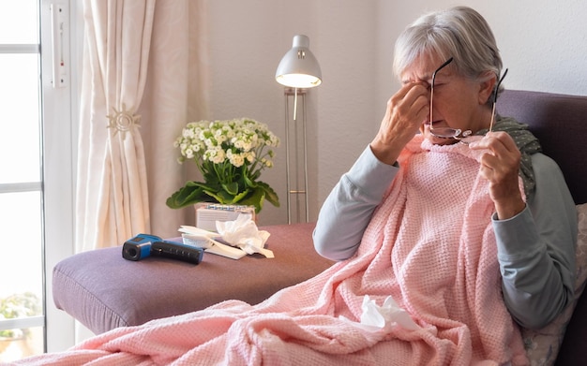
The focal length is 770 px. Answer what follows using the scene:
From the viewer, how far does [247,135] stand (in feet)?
8.82

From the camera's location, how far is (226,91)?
10.4ft

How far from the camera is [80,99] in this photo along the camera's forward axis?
115 inches

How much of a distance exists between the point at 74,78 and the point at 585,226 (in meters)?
2.05

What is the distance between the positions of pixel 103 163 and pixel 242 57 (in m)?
0.75

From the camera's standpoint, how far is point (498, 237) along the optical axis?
1.44 m

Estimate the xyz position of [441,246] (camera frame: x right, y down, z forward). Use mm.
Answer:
(301, 130, 1574)

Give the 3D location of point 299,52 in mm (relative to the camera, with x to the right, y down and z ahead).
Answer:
(20, -434, 2578)

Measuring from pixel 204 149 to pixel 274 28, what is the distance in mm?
754

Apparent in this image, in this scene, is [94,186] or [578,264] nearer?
[578,264]

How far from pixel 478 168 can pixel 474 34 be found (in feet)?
0.93

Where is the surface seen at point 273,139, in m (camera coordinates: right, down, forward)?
(-0.07, -0.16, 2.79)

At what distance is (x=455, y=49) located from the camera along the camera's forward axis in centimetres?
162

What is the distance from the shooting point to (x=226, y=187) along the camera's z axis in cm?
269

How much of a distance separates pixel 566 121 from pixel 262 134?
1.32 metres

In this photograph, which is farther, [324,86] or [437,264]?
[324,86]

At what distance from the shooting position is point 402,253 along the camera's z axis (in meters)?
1.62

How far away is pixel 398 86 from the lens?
2.93 metres

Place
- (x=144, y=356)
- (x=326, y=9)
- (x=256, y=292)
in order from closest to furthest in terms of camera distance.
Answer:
1. (x=144, y=356)
2. (x=256, y=292)
3. (x=326, y=9)

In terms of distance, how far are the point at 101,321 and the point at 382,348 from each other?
2.66ft

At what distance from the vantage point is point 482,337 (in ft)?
4.87

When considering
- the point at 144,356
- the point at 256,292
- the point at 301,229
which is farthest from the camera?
the point at 301,229
